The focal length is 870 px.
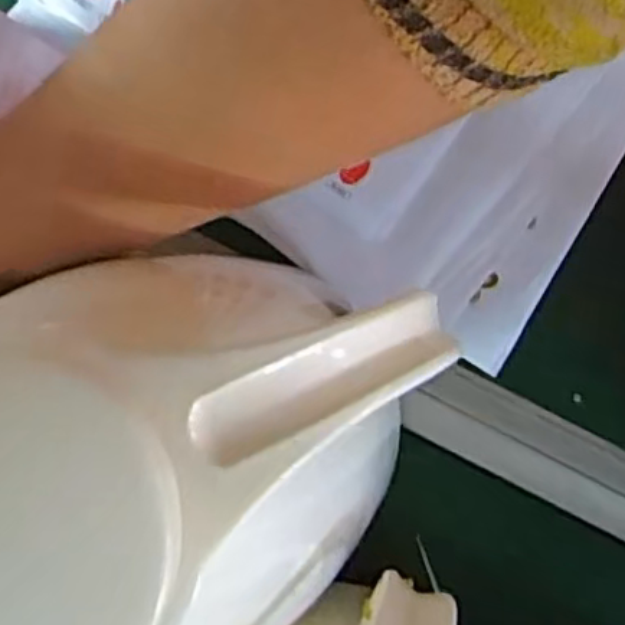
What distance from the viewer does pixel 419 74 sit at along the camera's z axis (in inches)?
9.96

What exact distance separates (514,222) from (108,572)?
0.30 m

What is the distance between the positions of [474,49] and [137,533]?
15.6 cm

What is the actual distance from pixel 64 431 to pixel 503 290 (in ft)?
0.92

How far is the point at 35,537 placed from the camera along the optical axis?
21.4 centimetres

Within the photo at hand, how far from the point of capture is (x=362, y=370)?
23.9 cm

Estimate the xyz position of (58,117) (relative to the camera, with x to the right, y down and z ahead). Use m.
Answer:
(-0.077, -0.061, 0.278)

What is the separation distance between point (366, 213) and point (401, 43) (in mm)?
214

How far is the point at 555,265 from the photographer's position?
44.4 centimetres

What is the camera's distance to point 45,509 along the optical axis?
21.4 cm

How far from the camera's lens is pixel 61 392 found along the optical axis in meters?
0.22

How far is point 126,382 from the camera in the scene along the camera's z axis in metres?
0.22

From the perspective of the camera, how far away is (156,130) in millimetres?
267

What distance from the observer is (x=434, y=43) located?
246mm

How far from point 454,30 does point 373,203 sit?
21.8 centimetres

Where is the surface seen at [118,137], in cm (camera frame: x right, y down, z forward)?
(-5.7, -5.4, 27.0)

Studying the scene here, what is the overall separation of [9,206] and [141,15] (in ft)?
0.24

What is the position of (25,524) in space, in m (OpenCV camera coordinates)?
(-0.063, 0.046, 0.215)
